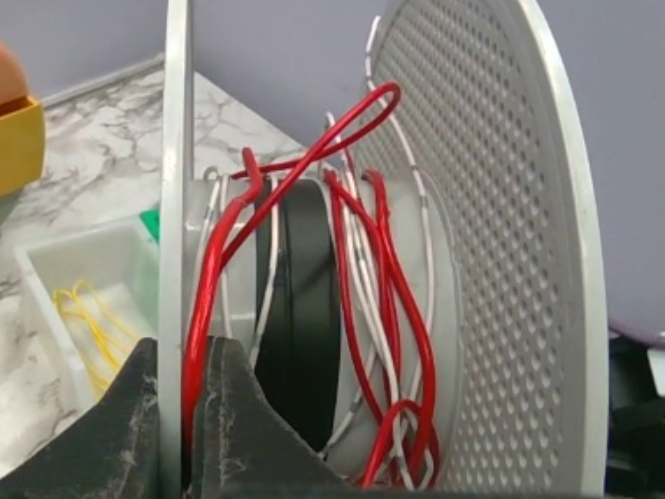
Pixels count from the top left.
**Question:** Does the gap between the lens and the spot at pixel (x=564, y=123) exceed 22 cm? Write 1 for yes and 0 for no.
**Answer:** 0

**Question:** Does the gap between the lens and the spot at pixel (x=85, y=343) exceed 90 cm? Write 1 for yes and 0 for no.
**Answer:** 0

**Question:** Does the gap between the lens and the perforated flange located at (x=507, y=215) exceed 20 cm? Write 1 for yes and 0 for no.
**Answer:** 0

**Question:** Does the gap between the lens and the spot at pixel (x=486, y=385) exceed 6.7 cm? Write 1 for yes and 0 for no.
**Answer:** 1

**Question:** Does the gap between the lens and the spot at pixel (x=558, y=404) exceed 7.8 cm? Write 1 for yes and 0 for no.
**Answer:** 1

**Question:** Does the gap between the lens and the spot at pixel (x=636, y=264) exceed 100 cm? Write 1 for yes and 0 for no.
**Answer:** 0

